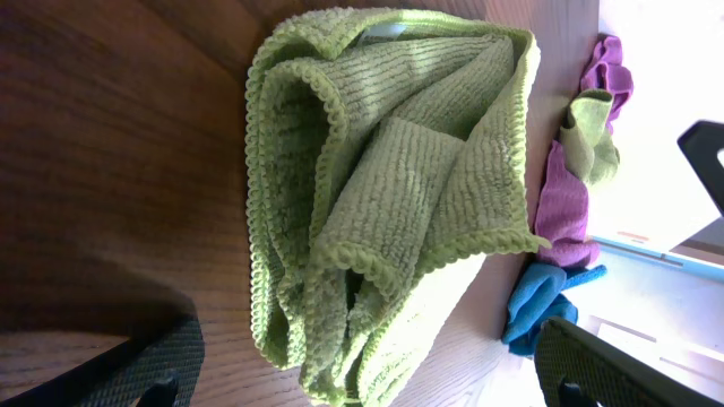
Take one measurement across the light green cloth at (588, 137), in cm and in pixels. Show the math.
Physical size: about 13.6 cm
Opposite edges: (583, 91), (594, 185)
Apparent size = sqrt((594 - 583)^2 + (185 - 91)^2) = 95 px
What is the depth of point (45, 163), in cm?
6.5
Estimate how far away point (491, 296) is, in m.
0.398
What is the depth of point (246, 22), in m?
0.089
